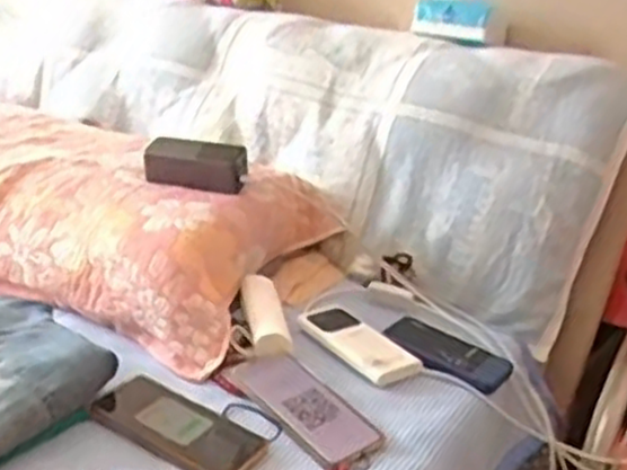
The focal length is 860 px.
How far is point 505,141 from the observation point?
1.155m

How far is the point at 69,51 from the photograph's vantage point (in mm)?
1445

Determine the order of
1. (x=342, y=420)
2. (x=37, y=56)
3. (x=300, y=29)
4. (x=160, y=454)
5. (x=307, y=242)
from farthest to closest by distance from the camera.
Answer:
(x=37, y=56) → (x=300, y=29) → (x=307, y=242) → (x=342, y=420) → (x=160, y=454)

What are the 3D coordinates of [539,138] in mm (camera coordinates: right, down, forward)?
(287, -123, 1136)

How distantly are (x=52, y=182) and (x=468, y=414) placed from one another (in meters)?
0.596

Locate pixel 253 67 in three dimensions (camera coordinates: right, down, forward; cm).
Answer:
(-9.2, -25.5, 131.7)

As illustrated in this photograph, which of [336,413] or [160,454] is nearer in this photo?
[160,454]

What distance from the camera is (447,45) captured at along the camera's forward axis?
1.267 metres

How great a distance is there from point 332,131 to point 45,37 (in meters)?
0.581

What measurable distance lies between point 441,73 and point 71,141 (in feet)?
1.758

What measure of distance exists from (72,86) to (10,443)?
0.854 m

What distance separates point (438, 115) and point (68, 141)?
0.526 metres

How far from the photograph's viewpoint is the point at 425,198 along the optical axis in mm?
1193

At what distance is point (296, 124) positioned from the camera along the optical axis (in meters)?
1.263

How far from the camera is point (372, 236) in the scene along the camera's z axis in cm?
117.4

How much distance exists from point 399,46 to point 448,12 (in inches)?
3.40

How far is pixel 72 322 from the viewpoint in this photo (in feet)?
3.291

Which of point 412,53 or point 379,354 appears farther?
point 412,53

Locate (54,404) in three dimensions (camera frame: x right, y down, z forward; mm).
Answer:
(-237, 155, 770)

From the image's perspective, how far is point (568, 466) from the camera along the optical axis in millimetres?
1000

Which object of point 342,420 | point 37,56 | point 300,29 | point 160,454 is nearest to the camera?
point 160,454

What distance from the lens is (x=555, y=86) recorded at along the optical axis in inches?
45.19
